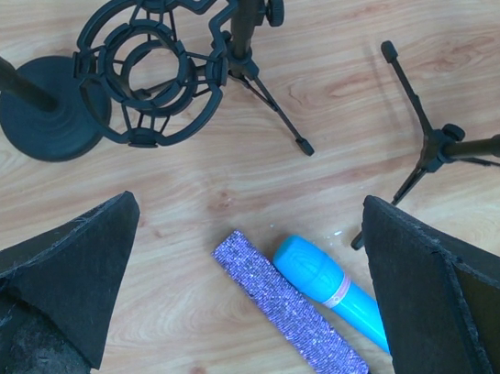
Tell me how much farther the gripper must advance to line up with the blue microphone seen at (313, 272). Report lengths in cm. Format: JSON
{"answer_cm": 6.8}
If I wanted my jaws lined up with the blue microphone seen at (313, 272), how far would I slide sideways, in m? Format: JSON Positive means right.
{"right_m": 0.059}
